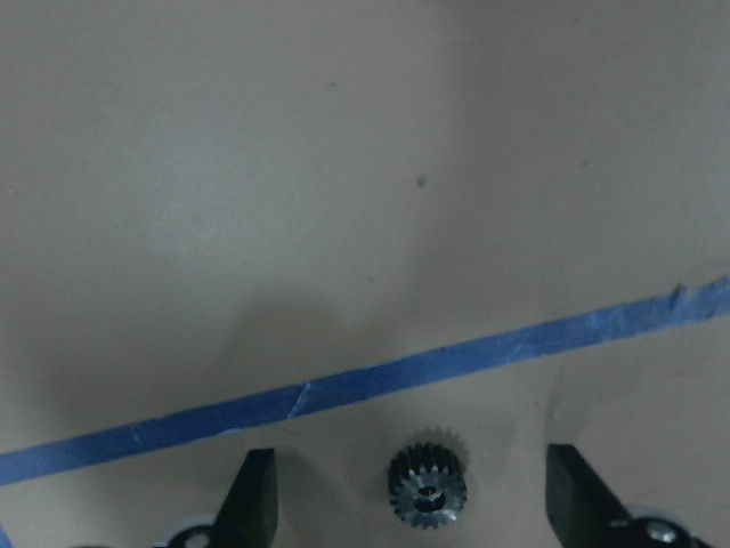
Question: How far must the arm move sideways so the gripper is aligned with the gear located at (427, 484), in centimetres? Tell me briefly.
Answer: Maybe 0.4 centimetres right.

